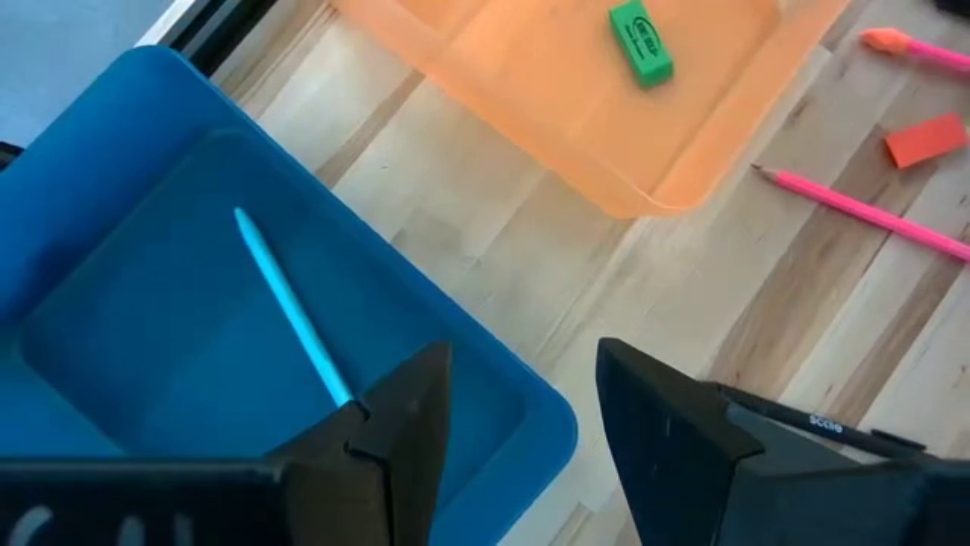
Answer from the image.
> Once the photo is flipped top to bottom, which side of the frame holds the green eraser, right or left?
right
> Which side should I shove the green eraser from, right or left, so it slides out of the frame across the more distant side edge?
right
